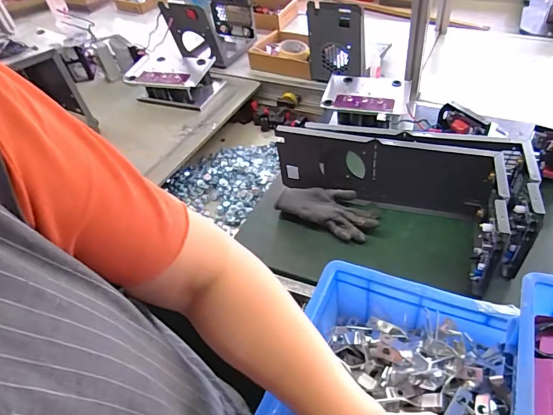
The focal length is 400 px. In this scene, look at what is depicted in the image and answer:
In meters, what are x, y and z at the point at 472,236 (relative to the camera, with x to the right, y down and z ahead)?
(0.350, 0.051, 0.662)

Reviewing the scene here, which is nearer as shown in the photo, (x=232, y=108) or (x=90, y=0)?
(x=232, y=108)

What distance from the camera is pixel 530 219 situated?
0.527 m

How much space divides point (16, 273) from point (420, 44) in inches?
38.27

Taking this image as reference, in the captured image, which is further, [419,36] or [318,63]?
[318,63]

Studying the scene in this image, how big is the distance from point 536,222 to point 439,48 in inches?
34.47

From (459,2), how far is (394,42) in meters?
0.779

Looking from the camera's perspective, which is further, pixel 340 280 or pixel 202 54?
pixel 202 54

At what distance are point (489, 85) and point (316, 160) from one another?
0.774 meters

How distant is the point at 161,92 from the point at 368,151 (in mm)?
664

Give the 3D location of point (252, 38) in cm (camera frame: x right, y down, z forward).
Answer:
(-7.1, -56.6, 136.7)

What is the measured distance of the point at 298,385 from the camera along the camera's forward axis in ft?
1.052

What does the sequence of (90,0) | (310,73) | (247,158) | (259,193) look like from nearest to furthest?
(259,193) → (247,158) → (310,73) → (90,0)

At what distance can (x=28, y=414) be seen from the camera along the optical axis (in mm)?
191

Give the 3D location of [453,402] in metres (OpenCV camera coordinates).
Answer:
(0.191, 0.210, 0.400)

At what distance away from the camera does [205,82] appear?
3.855 feet

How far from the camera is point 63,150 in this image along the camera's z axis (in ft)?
0.790

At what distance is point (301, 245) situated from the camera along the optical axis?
73.3 cm

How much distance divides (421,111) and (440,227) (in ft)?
1.377

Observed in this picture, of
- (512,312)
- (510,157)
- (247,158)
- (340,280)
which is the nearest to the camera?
(512,312)

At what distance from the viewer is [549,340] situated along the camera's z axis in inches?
14.31

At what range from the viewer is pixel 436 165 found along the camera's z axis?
27.90 inches

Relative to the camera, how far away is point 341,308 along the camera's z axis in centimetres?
54.4
